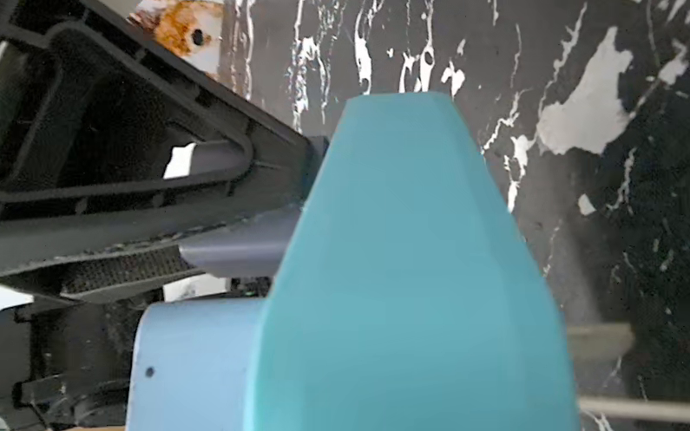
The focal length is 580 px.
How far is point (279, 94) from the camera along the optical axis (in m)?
0.42

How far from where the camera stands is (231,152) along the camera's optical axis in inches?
5.40

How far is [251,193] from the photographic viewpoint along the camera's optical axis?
0.14 metres

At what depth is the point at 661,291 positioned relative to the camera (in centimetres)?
14.0

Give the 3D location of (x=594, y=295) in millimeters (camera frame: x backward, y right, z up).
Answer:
(-161, 71, -21)

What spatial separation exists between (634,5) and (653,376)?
3.50 inches

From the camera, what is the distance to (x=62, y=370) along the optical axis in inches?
15.34

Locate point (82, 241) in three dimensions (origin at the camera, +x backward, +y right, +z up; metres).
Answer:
(-0.131, -0.053, -0.004)

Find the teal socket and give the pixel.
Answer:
(402, 324)

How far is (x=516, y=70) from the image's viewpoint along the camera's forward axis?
0.18 metres

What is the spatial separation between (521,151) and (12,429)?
0.33m

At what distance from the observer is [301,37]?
0.37 metres

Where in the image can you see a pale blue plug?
[184,395]

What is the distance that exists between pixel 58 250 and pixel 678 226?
139 millimetres

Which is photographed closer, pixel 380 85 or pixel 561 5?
pixel 561 5

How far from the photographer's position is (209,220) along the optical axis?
0.444 feet

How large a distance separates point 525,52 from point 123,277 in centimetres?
13.0
